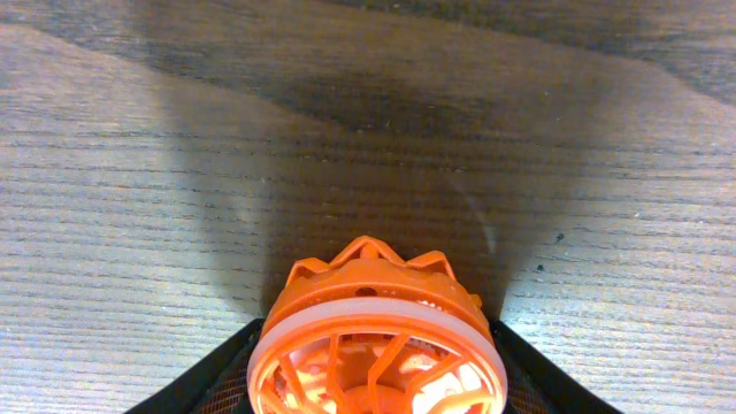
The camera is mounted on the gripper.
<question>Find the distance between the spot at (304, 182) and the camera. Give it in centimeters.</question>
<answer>7.5 centimeters.</answer>
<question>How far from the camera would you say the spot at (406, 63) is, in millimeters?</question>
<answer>62 millimeters.</answer>
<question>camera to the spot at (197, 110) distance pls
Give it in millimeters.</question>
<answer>67 millimeters.</answer>
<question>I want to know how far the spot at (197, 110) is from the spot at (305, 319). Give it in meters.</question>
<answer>0.042 meters.</answer>
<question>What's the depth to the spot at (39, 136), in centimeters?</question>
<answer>7.1 centimeters.</answer>
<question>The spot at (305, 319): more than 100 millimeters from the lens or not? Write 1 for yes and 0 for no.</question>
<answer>0</answer>
